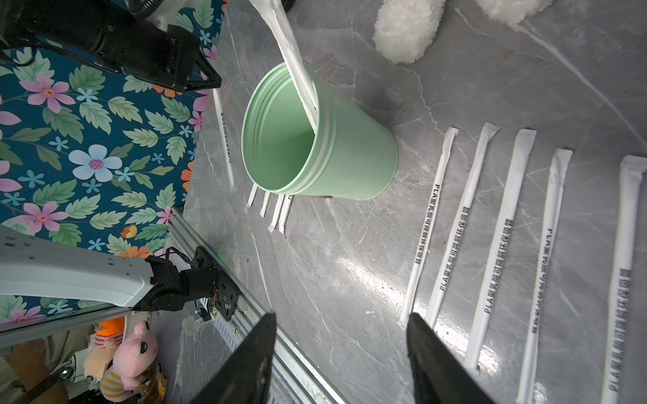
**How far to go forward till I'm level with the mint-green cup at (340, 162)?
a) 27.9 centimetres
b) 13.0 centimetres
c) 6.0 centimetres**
b

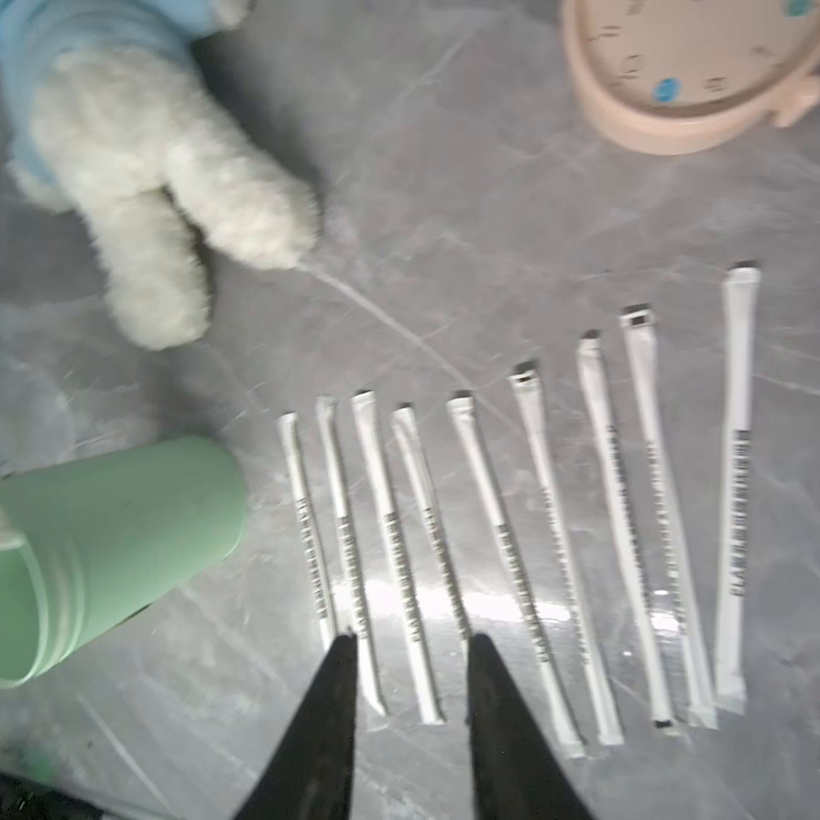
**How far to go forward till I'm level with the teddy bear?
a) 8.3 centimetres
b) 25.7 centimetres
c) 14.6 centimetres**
b

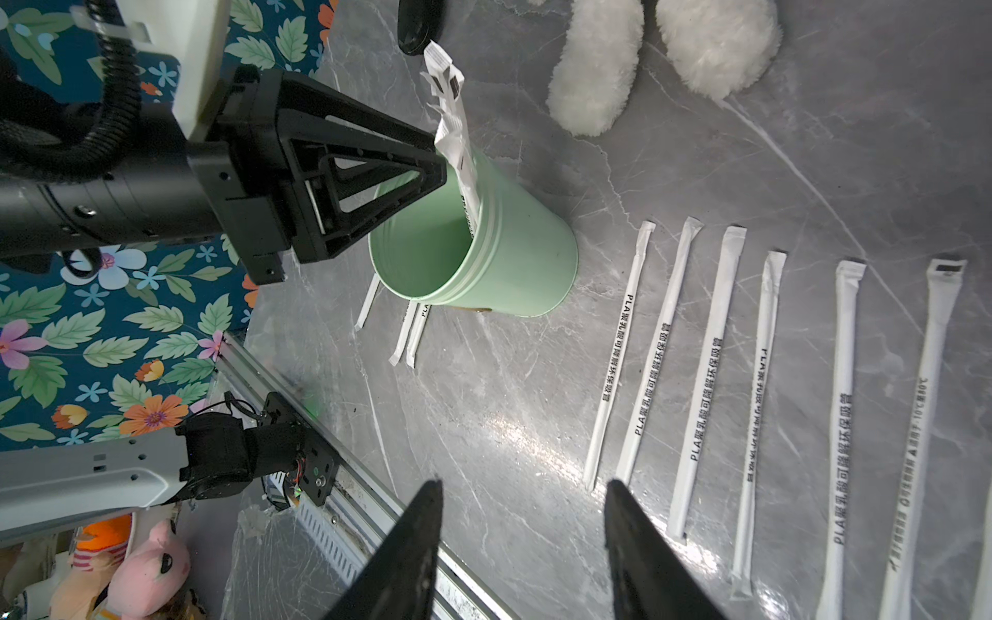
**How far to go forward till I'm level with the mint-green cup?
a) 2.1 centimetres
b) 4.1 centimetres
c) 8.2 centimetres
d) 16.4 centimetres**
d

